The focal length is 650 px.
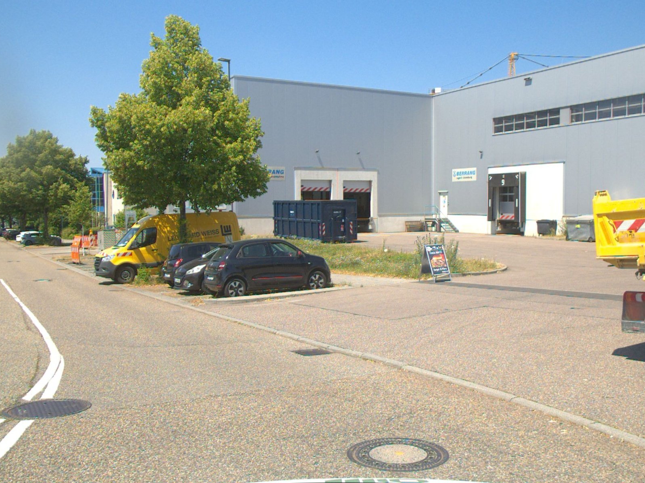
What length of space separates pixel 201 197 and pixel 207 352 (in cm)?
1416

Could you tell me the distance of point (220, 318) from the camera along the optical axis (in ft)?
46.4

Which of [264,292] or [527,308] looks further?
[264,292]

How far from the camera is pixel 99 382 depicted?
7507 mm

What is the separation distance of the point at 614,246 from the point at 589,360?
141 cm

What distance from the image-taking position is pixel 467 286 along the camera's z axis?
16.8 m

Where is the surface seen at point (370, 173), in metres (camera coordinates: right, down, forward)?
(3.96, -5.39, 53.74)

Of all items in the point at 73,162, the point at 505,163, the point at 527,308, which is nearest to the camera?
the point at 527,308

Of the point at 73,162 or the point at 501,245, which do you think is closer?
the point at 501,245

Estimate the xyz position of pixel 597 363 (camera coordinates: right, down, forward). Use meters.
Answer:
(3.20, 1.36, 7.50)

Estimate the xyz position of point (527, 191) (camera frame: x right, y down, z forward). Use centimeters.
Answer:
(1498, -346, 4699)

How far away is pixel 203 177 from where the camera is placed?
23.7m

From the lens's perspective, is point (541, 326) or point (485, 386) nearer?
point (485, 386)

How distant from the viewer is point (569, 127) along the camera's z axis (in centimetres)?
4350

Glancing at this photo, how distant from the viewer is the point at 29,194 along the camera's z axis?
2614 inches

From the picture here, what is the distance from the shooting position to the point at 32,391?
23.3 ft

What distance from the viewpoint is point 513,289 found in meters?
15.5

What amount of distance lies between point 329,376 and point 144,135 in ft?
52.6

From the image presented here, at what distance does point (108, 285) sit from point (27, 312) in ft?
33.5

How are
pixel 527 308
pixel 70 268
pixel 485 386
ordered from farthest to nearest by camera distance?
1. pixel 70 268
2. pixel 527 308
3. pixel 485 386

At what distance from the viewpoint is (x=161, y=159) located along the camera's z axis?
22.4m

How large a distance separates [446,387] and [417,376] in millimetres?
566

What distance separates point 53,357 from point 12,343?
5.58 feet
